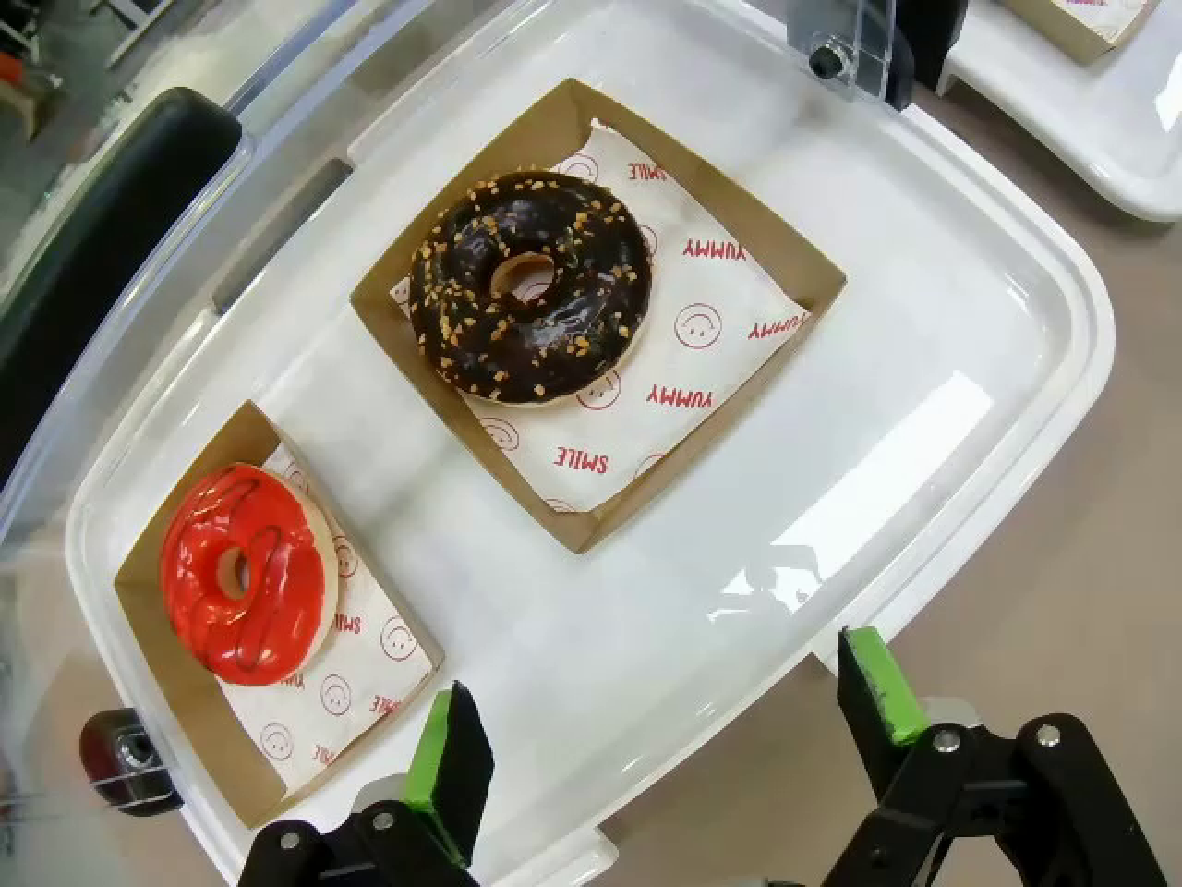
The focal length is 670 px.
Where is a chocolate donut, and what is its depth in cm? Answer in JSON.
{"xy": [506, 350], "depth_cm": 23.8}
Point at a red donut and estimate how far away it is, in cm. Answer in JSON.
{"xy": [241, 518], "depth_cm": 23.6}
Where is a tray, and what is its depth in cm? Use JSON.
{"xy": [957, 361], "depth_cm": 23.1}
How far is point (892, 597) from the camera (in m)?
0.211
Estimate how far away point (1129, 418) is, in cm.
23.7
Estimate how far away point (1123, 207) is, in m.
0.234
